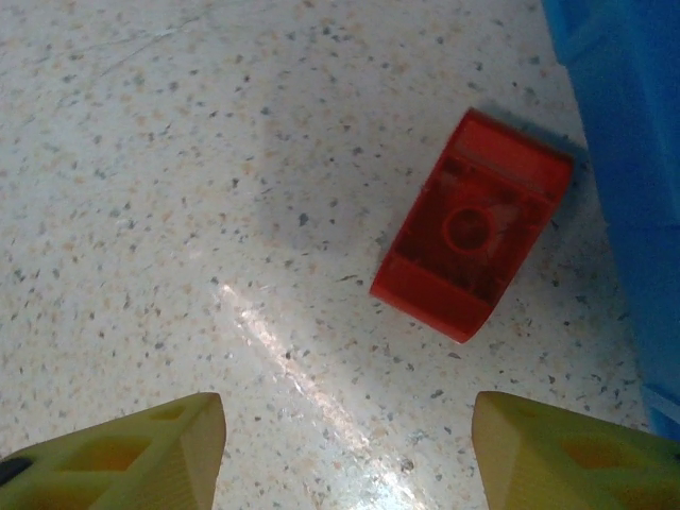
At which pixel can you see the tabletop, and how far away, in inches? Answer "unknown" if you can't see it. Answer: (159, 160), 5.9 inches
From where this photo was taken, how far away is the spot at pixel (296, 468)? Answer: Depth: 5.9 inches.
